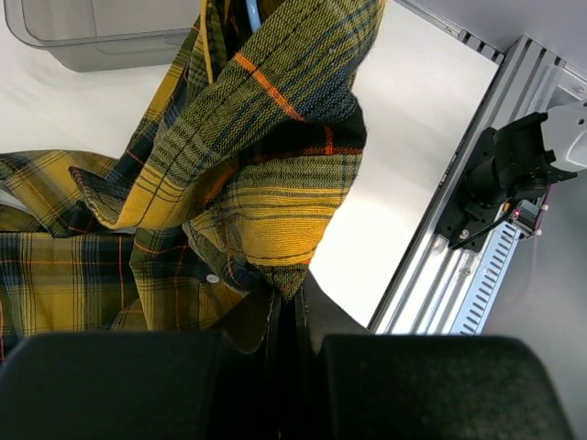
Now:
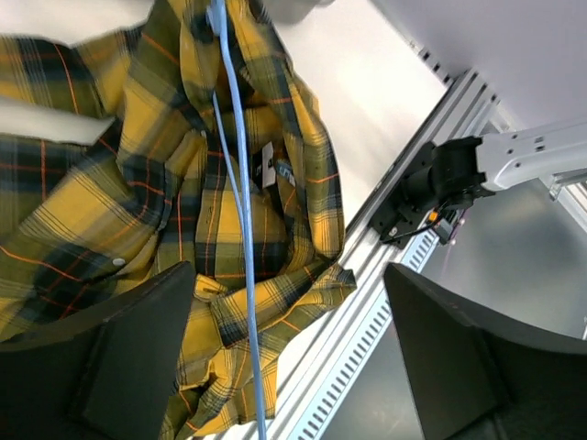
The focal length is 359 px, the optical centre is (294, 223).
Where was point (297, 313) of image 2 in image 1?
hidden
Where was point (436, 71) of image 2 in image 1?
[481, 49]
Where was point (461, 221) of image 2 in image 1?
[545, 207]
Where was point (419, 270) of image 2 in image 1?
[503, 272]
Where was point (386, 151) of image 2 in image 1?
[441, 150]
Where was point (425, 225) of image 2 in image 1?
[499, 217]
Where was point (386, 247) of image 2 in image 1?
[460, 252]
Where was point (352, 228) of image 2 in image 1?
[418, 239]
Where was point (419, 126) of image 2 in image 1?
[473, 114]
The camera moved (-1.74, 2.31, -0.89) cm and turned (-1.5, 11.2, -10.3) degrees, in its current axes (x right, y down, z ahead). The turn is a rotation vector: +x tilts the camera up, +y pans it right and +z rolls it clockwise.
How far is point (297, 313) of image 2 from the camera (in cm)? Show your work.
Match in image 1: hidden, so can't triangulate
Estimated depth ≈ 41.8 cm
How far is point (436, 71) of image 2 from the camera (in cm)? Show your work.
Match in image 1: (481, 49)
Lens distortion: small
Without the rotation = (481, 49) rotated by (1.5, -11.2, 10.3) degrees = (427, 80)
Disparity in x = 427 − 436 = -9 px, too small to triangulate
Estimated depth ≈ 68.3 cm
